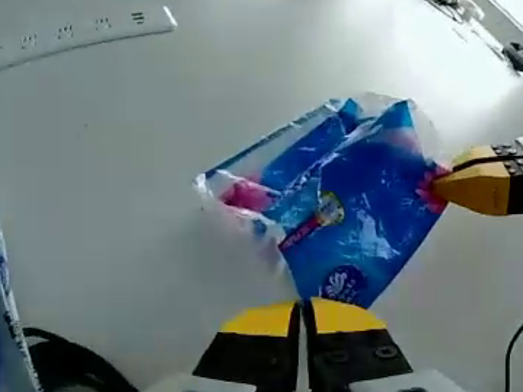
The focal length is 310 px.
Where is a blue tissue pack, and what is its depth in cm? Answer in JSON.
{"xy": [334, 185], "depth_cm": 14.8}
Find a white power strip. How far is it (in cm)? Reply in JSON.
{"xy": [98, 32], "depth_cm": 23.8}
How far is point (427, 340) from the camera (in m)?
0.195
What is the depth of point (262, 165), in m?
0.156
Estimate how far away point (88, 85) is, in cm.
20.2
